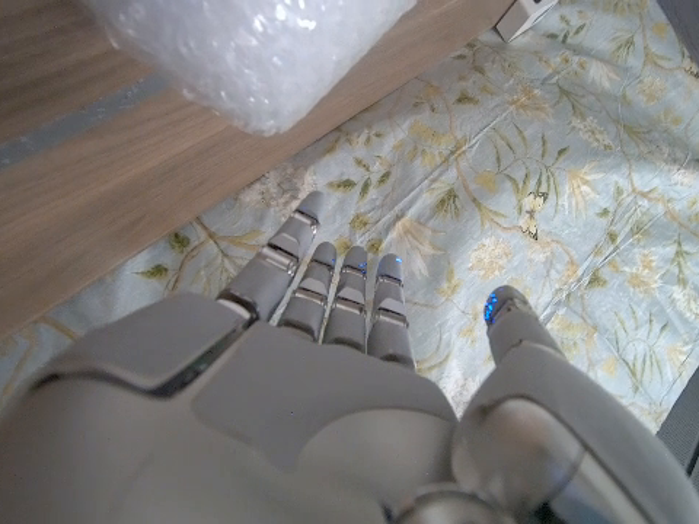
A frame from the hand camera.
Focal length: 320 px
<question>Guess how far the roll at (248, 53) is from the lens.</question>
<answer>10.3 cm.</answer>
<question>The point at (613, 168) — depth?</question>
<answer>63.8 cm.</answer>
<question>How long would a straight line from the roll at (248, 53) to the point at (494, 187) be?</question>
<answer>56.2 cm.</answer>
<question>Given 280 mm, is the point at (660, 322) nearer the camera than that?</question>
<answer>No.</answer>
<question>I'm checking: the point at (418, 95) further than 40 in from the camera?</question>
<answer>No.</answer>
